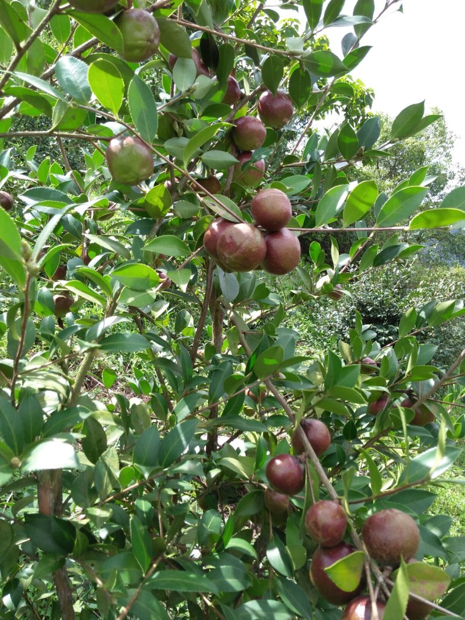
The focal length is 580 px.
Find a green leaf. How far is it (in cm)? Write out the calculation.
Position in the image: (142, 108)
Edges: (135, 75), (150, 141)
Size in the image = √((150 − 135)² + (141 − 75)²) = 68 px
Physical size ≈ 4.9 cm
Depth = focal length × physical size ÷ size in the image = 580 × 4.9 ÷ 68 = 41.8 cm
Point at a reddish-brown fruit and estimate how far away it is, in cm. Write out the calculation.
Position in the image: (390, 536)
Edges: (362, 525), (418, 547)
Size in the image = √((418 − 362)² + (547 − 525)²) = 60 px
Physical size ≈ 3.5 cm
Depth = focal length × physical size ÷ size in the image = 580 × 3.5 ÷ 60 = 33.8 cm
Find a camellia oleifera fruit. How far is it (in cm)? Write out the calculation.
Position in the image: (325, 579)
Edges: (326, 547), (336, 604)
Size in the image = √((336 − 326)² + (604 − 547)²) = 58 px
Physical size ≈ 3.7 cm
Depth = focal length × physical size ÷ size in the image = 580 × 3.7 ÷ 58 = 37.0 cm
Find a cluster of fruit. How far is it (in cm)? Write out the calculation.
Position in the image: (254, 240)
Edges: (211, 255), (291, 215)
Size in the image = √((291 − 211)² + (255 − 215)²) = 89 px
Physical size ≈ 6.7 cm
Depth = focal length × physical size ÷ size in the image = 580 × 6.7 ÷ 89 = 43.7 cm
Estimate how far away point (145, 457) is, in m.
0.444
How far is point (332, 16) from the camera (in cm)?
53.2
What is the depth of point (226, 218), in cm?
44.1
